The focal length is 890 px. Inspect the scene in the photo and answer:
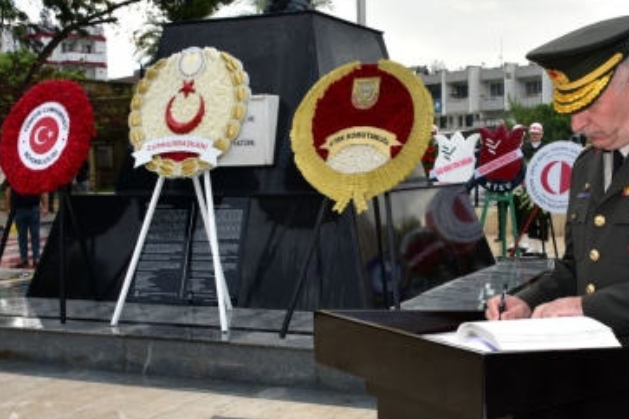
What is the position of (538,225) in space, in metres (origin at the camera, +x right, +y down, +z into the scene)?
(2.94, 0.22, 11.44)

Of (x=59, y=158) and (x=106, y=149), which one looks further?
(x=106, y=149)

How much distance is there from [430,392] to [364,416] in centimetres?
348

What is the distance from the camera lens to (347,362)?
2010 mm

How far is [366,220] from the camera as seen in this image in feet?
22.8

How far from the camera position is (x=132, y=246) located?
7.70 meters

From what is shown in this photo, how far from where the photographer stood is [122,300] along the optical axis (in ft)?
21.9

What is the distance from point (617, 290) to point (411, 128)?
4.01m

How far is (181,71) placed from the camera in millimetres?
6869

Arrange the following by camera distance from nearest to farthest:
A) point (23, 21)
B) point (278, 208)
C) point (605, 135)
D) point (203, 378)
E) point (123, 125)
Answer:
point (605, 135), point (203, 378), point (278, 208), point (23, 21), point (123, 125)

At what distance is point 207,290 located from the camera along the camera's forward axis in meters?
7.28

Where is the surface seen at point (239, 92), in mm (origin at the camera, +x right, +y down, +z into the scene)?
(-535, -854, 6605)

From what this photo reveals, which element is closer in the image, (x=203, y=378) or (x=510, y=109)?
(x=203, y=378)

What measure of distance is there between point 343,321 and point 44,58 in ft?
89.6

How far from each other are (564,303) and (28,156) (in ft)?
19.1

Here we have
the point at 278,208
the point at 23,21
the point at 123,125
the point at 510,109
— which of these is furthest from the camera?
the point at 510,109

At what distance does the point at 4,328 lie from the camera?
6.87 metres

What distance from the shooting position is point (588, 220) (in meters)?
2.45

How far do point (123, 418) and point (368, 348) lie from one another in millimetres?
3671

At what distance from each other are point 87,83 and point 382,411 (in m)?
38.2

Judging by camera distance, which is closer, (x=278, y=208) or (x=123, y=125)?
(x=278, y=208)

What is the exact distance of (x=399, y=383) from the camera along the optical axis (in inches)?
71.4

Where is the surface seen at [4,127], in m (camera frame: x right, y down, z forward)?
(-2.43, -0.65, 7.37)
